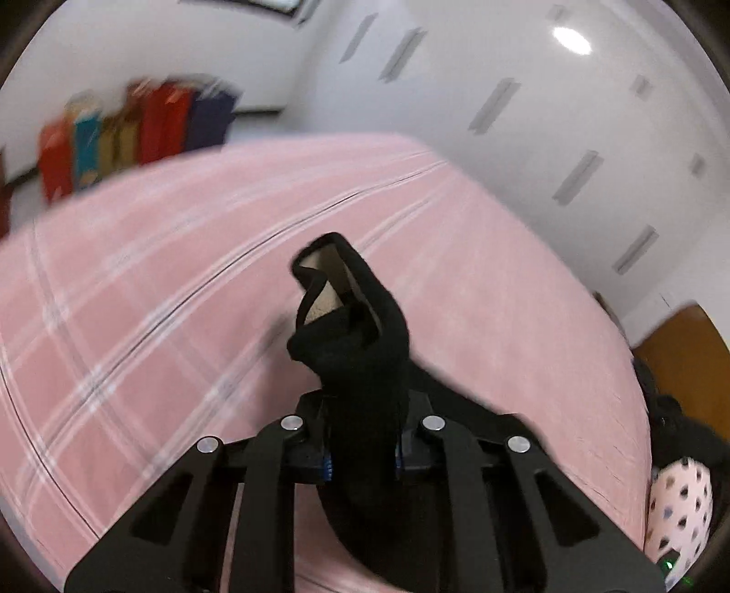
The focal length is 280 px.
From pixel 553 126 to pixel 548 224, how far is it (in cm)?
73.7

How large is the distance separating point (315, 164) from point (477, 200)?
28.79 inches

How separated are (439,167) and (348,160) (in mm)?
619

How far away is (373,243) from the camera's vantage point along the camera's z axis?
0.46 meters

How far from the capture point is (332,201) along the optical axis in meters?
0.48

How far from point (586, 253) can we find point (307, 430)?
2.32 m

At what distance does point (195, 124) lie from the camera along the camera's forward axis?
3.432 feet

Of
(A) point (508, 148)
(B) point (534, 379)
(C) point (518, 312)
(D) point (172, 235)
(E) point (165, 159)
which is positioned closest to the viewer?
(D) point (172, 235)

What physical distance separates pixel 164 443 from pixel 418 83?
2.27 m

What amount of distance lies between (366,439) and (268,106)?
2.64 metres

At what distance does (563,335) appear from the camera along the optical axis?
63.4cm

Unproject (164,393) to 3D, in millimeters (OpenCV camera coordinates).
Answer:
(-164, 80, 176)

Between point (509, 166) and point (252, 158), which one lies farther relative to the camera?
point (509, 166)

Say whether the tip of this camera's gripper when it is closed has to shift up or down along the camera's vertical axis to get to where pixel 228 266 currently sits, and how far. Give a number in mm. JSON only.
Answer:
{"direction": "up", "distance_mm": 68}

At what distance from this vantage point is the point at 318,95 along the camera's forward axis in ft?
6.31

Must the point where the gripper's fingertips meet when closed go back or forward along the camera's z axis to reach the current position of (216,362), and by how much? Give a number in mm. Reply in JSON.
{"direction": "forward", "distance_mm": 88}

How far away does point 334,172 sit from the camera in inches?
22.47

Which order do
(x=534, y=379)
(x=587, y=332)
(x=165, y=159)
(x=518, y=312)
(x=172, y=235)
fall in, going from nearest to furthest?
(x=172, y=235)
(x=534, y=379)
(x=518, y=312)
(x=587, y=332)
(x=165, y=159)

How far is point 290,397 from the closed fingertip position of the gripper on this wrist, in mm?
133

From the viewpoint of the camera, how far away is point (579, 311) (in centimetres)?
88.0

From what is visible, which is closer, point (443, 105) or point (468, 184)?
point (468, 184)

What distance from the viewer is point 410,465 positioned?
62 mm

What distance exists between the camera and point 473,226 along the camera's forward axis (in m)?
0.78

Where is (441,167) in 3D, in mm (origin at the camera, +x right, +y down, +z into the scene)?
(341, -574, 1120)

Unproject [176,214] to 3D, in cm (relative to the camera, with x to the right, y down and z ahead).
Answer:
(-24.4, -10.6, 29.2)

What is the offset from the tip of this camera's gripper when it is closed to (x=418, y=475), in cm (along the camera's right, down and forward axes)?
(1.4, 1.2, -6.9)
